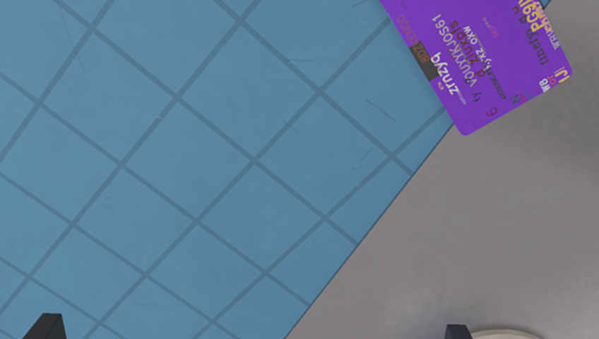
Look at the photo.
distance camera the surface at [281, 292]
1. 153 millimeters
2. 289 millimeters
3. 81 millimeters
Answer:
2
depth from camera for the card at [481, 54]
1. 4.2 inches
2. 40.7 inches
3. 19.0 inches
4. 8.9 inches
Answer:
4
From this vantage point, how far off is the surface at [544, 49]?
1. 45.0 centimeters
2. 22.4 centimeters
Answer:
2
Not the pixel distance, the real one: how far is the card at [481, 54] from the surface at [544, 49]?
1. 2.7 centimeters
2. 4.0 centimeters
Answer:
1
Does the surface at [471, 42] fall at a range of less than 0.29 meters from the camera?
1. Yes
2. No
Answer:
1
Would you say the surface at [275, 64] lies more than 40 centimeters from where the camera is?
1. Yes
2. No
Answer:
2
